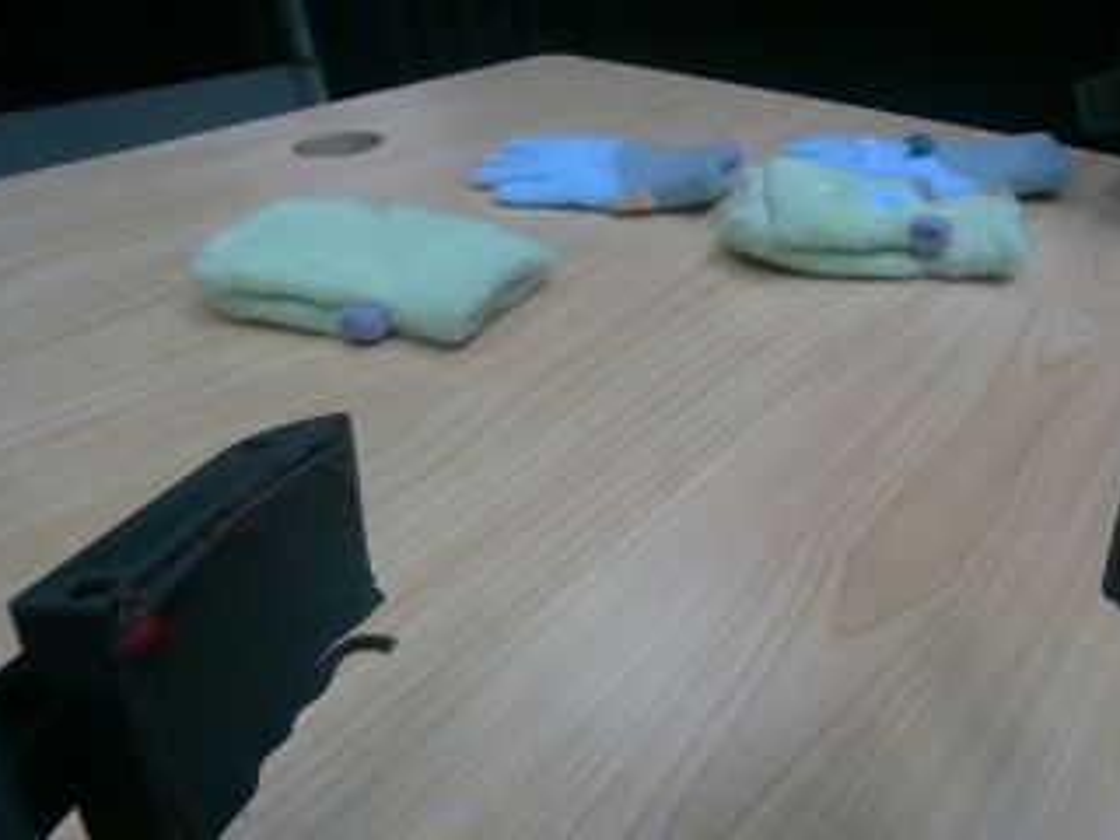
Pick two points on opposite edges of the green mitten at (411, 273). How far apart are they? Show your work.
Physical span ≈ 11.7 cm
Edge pixels: (194, 256), (539, 284)
Span in the image = √((539 − 194)² + (284 − 256)²) = 346 px
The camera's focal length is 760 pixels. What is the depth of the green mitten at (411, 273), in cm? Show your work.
Distance from the camera = focal length × physical span / span in the image = 760 × 11.7 / 346 = 25.7 cm
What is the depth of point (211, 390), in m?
0.23
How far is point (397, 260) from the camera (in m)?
0.26
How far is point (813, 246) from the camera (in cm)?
28.5
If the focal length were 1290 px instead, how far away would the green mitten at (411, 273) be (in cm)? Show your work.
Distance from the camera = focal length × physical span / span in the image = 1290 × 11.7 / 346 = 43.6 cm
